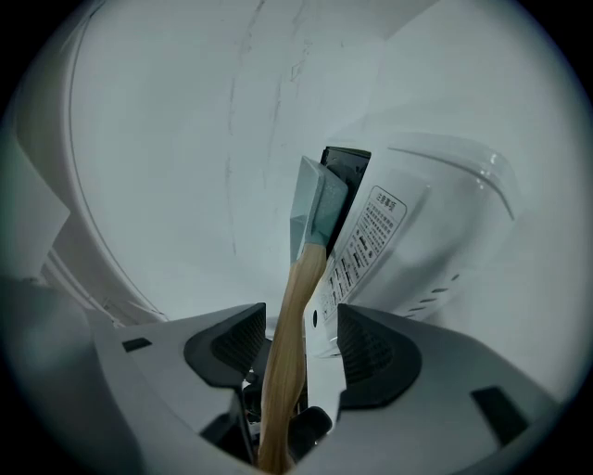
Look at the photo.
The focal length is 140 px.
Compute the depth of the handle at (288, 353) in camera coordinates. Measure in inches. 3.1 in or so.
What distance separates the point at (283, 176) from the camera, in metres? Looks like 0.352 m.
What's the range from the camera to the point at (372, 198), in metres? Maybe 0.095 m.
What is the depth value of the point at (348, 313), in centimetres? 7.6 cm.
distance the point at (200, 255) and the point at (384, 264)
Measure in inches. Best guess: 25.4 in.
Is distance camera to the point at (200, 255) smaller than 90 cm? yes
